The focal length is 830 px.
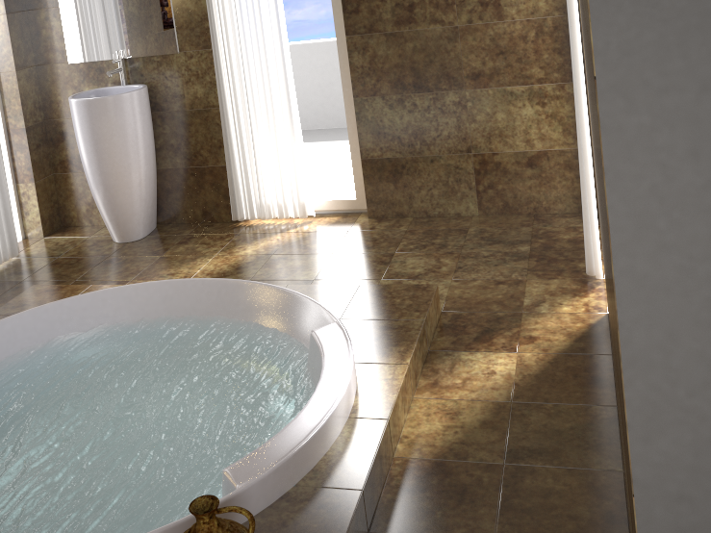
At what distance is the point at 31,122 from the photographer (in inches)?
201

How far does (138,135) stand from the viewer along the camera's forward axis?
15.6 feet

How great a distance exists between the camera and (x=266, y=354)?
132 inches

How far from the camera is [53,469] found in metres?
2.78

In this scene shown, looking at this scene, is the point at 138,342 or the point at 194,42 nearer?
the point at 138,342

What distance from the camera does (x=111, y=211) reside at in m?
4.89

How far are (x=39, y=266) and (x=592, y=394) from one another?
10.4 feet

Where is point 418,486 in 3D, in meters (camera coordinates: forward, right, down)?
(2.65, 0.18, 0.61)

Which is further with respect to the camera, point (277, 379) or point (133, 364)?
point (133, 364)

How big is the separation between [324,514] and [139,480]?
2.11 feet

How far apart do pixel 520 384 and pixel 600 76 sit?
2.53 meters

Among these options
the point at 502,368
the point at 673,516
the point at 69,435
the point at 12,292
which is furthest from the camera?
the point at 12,292

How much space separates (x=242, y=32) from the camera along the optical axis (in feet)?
15.2

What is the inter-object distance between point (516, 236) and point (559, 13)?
1.17 meters

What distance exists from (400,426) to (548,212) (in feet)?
6.94

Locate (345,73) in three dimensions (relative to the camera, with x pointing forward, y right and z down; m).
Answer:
(4.72, -0.05, -1.09)

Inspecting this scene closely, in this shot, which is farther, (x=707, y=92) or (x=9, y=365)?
(x=9, y=365)

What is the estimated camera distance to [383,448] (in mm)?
2680

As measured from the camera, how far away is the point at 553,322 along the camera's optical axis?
3.48m

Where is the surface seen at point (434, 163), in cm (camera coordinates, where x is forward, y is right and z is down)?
(469, 44, -57)

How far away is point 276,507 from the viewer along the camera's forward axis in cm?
243

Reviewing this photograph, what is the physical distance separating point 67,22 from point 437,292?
2.95 m

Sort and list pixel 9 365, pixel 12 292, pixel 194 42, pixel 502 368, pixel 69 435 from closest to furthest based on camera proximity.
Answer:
pixel 69 435 < pixel 502 368 < pixel 9 365 < pixel 12 292 < pixel 194 42
